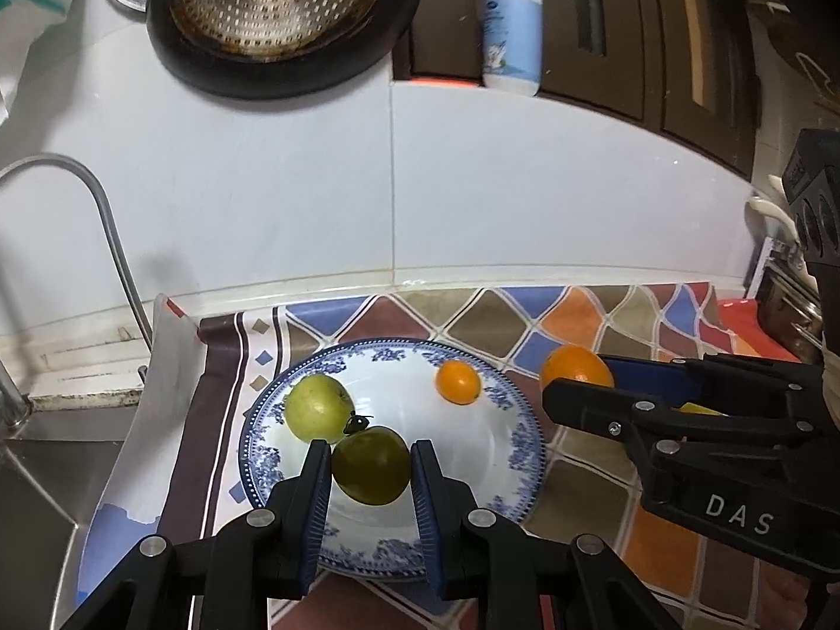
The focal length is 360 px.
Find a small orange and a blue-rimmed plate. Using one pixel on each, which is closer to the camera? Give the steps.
Small orange: at (457, 381), depth ≈ 27.2 cm
Blue-rimmed plate: at (487, 443), depth ≈ 24.7 cm
Compare the depths: 24.7 < 27.2
Answer: blue-rimmed plate
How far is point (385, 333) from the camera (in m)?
0.35
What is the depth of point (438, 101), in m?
0.25
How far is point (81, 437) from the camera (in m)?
0.28
